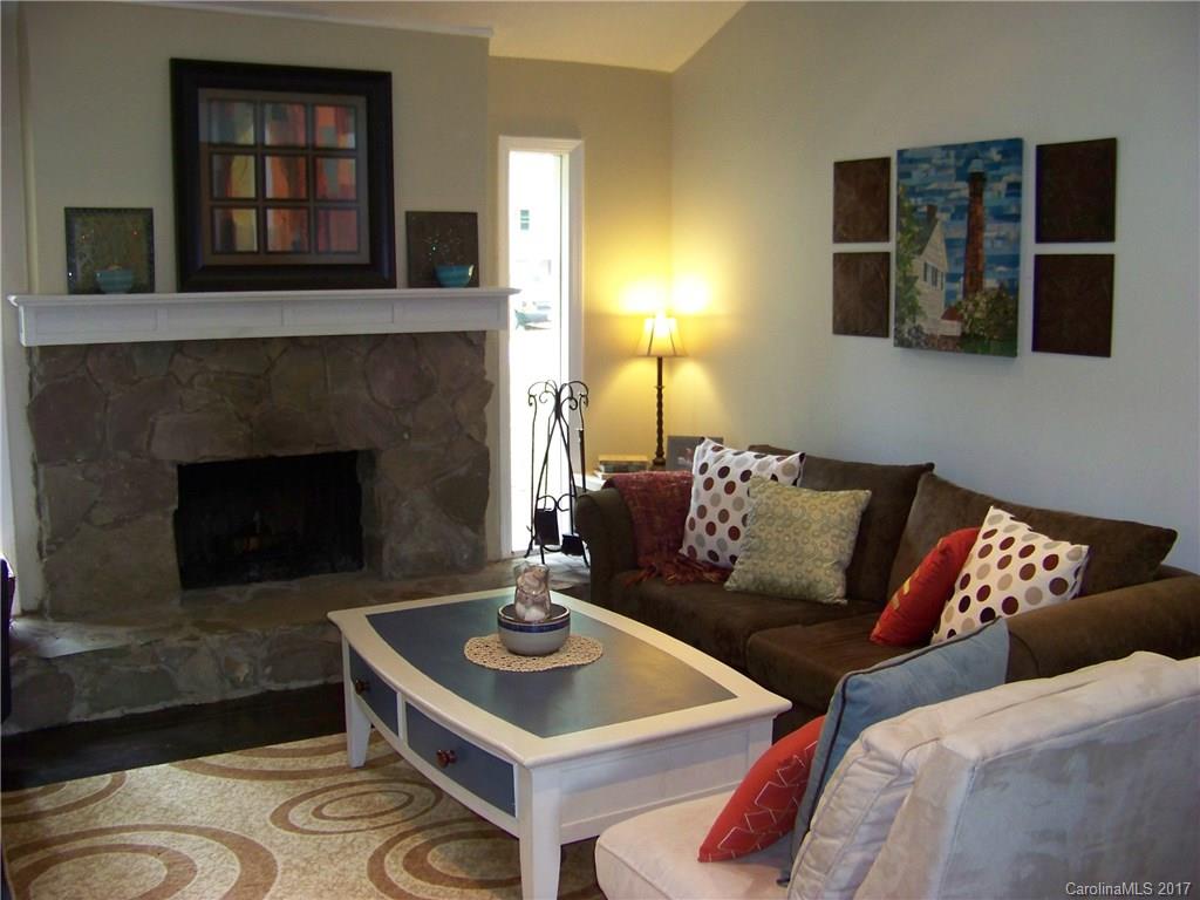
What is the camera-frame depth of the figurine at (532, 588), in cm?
354.6
